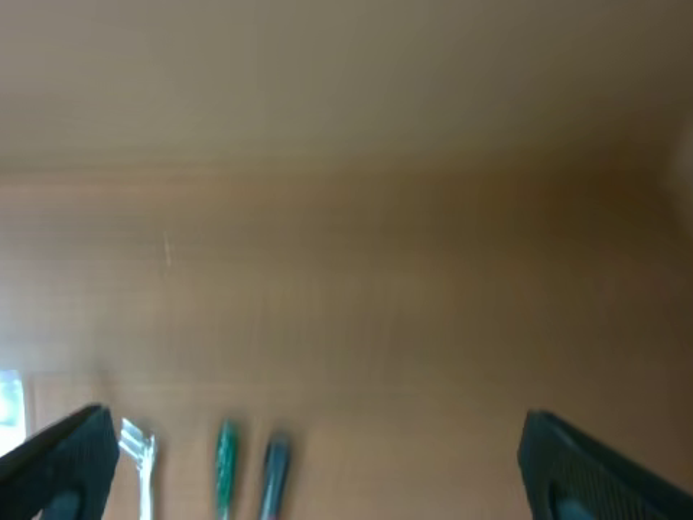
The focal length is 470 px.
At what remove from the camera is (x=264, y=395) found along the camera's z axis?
418 mm

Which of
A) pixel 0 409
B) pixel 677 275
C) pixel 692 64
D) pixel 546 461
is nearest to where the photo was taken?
pixel 546 461

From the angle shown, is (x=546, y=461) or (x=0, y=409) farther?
(x=0, y=409)

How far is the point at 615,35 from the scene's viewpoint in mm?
439

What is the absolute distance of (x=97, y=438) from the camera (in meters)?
0.09

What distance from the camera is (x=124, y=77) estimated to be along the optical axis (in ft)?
1.37

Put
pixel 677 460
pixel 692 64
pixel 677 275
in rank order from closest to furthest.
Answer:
pixel 677 460
pixel 692 64
pixel 677 275

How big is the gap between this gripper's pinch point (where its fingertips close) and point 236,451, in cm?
34.0

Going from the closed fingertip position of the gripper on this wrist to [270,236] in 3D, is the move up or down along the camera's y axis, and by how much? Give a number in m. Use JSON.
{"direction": "up", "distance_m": 0.059}

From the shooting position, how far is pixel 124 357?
16.47 inches

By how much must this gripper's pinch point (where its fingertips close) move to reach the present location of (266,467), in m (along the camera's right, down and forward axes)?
(-0.062, 0.141, 0.298)

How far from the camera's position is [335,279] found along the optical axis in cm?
47.1

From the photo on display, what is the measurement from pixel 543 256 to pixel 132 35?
44.7 cm

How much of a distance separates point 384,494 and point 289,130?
0.37 meters

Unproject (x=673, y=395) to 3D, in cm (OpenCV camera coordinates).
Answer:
(30.7, 12.7, 45.7)

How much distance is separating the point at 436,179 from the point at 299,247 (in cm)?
17.5

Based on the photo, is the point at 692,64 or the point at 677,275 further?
the point at 677,275

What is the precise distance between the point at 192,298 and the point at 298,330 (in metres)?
0.11

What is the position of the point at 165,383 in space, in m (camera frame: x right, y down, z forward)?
(-0.164, 0.112, 0.413)

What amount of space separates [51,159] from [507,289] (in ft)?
1.67

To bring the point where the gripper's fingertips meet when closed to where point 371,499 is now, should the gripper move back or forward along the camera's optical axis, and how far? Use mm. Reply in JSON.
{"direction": "forward", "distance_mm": 298}

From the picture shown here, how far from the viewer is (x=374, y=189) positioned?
51.9 centimetres

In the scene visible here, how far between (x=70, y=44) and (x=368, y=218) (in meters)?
0.32

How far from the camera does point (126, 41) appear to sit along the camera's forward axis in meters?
0.38

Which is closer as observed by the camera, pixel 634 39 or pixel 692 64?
pixel 634 39

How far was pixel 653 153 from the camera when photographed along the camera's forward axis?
0.56 m

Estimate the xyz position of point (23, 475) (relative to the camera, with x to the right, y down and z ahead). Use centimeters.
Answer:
(-4.6, 3.1, 6.3)
